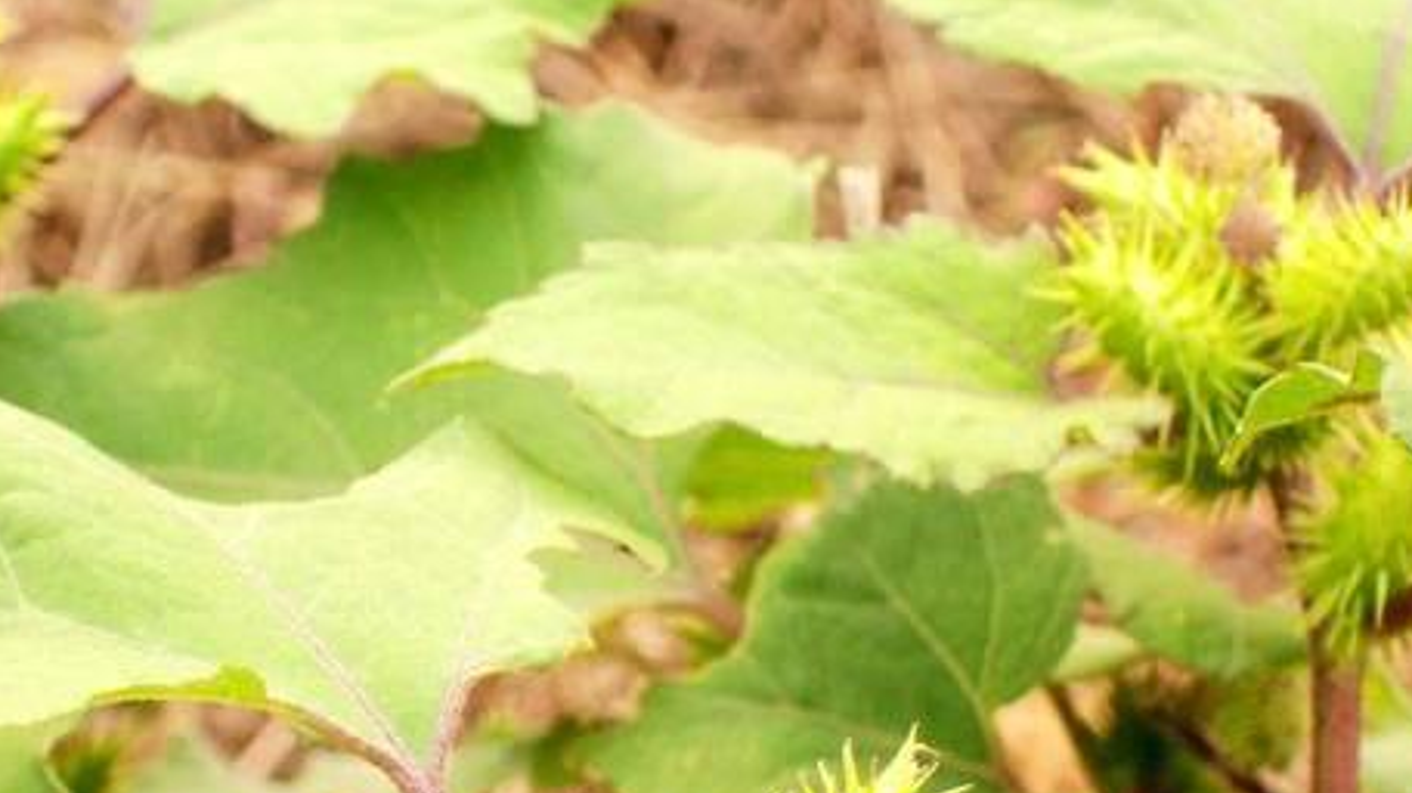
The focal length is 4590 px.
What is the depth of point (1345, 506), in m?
0.463
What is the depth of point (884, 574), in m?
0.508
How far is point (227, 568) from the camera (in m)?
0.427
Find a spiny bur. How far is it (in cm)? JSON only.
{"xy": [1373, 537], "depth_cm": 46.0}
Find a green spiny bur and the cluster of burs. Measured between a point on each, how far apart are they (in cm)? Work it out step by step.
Green spiny bur: at (1373, 267), depth ≈ 45.5 cm
Cluster of burs: at (1271, 320), depth ≈ 46.0 cm
Offset across the image ≈ 1.1 cm
Depth offset = 46.0 − 45.5 = 0.5 cm
Total distance = √(offset across the image² + depth offset²) = √(1.1² + 0.5²) = 1.2 cm
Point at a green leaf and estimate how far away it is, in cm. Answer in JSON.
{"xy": [379, 317], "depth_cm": 53.2}
